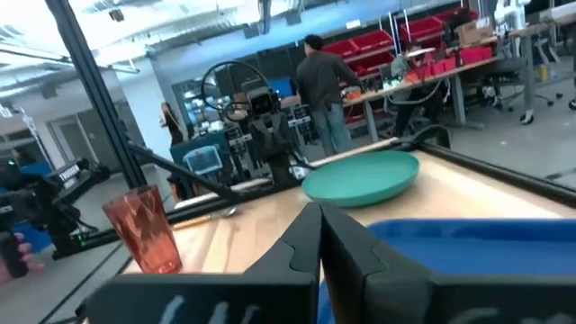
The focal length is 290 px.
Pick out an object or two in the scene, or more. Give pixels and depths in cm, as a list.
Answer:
- plate (362, 176): 70.0 cm
- person (325, 85): 294.9 cm

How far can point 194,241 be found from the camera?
0.62m

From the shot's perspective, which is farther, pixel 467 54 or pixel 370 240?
pixel 467 54

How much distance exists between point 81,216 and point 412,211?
828 mm

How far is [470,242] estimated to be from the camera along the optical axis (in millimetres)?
373

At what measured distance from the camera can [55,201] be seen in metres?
0.71

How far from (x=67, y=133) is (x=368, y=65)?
480.9cm

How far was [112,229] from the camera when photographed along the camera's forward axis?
0.79 meters

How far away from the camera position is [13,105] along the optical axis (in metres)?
4.28

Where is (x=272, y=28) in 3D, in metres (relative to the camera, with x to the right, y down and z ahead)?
(-0.292, -2.262, 4.827)

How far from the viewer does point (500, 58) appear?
337.4cm

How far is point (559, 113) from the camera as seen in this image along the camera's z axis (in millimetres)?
3142

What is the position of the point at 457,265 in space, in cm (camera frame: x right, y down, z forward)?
(19.9, 12.2, 34.1)

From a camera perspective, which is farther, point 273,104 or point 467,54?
point 467,54

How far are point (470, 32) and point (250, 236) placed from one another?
13.407 feet

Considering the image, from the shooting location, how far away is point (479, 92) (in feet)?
13.62

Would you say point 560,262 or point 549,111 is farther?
point 549,111

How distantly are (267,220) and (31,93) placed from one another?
543.4 cm
